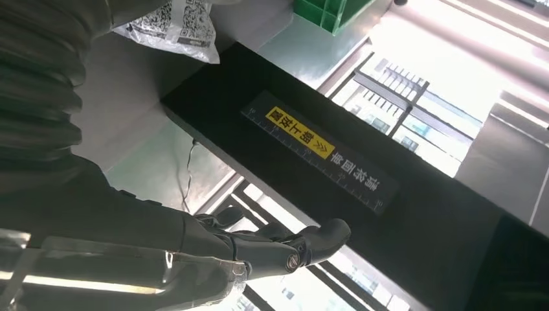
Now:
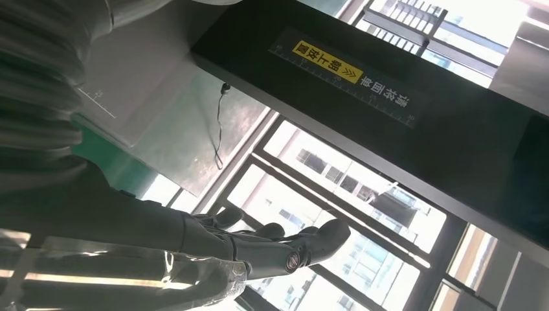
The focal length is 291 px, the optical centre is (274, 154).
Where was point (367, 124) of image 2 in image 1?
[333, 204]
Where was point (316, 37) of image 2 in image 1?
[291, 105]
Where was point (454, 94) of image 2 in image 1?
[425, 182]
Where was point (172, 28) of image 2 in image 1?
[142, 79]
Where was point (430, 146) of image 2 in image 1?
[396, 237]
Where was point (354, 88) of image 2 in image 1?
[324, 163]
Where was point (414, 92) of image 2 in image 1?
[384, 176]
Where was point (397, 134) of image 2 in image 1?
[363, 219]
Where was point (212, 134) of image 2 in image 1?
[181, 181]
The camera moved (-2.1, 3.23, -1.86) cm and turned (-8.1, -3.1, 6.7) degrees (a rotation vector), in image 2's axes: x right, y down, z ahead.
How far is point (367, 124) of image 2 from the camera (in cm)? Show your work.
In image 1: (333, 204)
Lens distortion: small
With the camera's turn undone = (333, 204) rotated by (8.1, 3.1, -6.7) degrees = (352, 155)
Disparity in y = 155 - 124 = 31 px
Pixels from centre = 155 - 154 = 1 px
Depth = (focal length * move down - pixels from centre * move ahead) / disparity = (291 * 3.23 - 1 * (-1.86)) / 31 = (939.93 - (-1.86)) / 31 = 941.79 / 31 = 30.4 cm
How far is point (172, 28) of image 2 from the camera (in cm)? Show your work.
In image 1: (142, 79)
Lens distortion: small
With the camera's turn undone = (142, 79) rotated by (8.1, 3.1, -6.7) degrees = (145, 51)
Disparity in x = 145 - 172 = -27 px
Pixels from centre = 145 - 274 = -129 px
Depth = (focal length * move right - pixels from centre * move ahead) / disparity = (291 * (-2.1) - (-129) * (-1.86)) / (-27) = (-611.1 - 239.94) / (-27) = -851.04 / (-27) = 31.5 cm
